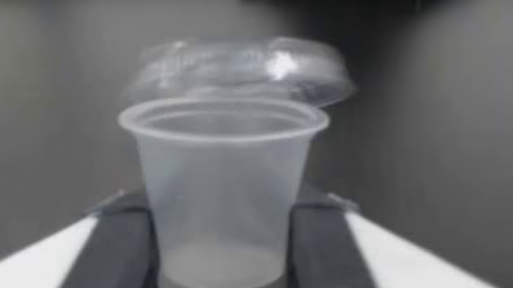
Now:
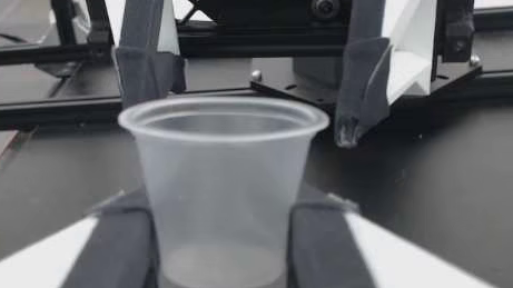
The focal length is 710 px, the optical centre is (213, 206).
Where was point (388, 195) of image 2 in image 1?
[381, 66]
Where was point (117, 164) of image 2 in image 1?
[81, 22]
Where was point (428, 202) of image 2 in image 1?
[425, 76]
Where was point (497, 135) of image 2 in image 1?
[502, 10]
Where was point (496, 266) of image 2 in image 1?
[497, 144]
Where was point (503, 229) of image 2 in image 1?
[506, 107]
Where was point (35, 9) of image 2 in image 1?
out of view
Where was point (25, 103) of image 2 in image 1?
out of view
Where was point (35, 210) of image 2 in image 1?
out of view
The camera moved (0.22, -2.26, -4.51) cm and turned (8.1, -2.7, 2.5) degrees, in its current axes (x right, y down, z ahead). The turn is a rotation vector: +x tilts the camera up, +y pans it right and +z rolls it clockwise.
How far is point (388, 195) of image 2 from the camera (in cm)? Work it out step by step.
Same point in image 1: (381, 66)
Lens distortion: small
With the camera's turn undone = (381, 66) rotated by (-8.1, 2.7, -2.5) degrees = (409, 159)
Parallax in y = 159 - 195 = -36 px
Pixels from centre = 159 - 206 = -47 px
Depth = (focal length * move down - pixels from centre * move ahead) / parallax = (710 * (-2.26) - (-47) * (-4.51)) / (-36) = (-1604.6 - 211.97) / (-36) = -1816.57 / (-36) = 50.5 cm
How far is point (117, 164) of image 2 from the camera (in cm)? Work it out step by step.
Same point in image 1: (81, 22)
Lens distortion: small
With the camera's turn undone = (81, 22) rotated by (-8.1, 2.7, -2.5) degrees = (113, 132)
Parallax in y = 132 - 164 = -32 px
Pixels from centre = 132 - 206 = -74 px
Depth = (focal length * move down - pixels from centre * move ahead) / parallax = (710 * (-2.26) - (-74) * (-4.51)) / (-32) = (-1604.6 - 333.74) / (-32) = -1938.34 / (-32) = 60.6 cm
